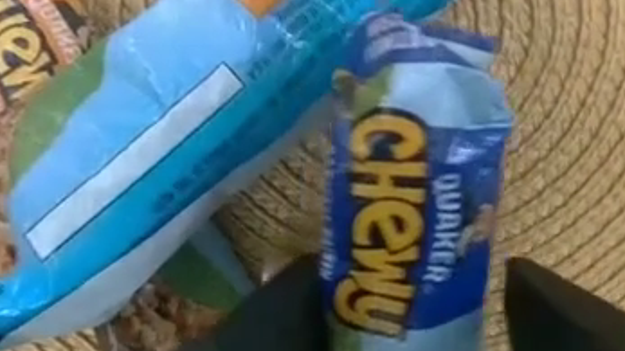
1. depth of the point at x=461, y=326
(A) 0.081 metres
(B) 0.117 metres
(A) 0.081 metres
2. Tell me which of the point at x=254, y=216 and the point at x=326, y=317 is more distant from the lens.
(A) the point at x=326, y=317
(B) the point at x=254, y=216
(B) the point at x=254, y=216
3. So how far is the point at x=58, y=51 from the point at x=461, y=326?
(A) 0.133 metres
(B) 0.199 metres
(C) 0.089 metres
(C) 0.089 metres
